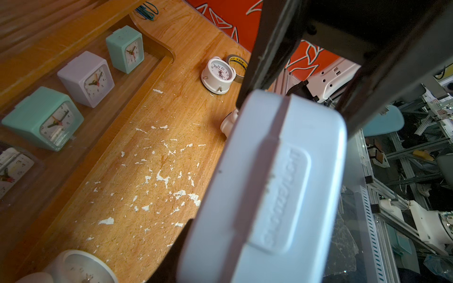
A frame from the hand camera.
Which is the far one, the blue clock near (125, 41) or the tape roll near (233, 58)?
tape roll

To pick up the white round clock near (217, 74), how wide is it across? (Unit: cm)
7.8

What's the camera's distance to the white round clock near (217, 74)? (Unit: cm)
42.9

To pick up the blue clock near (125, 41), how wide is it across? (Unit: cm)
6.4

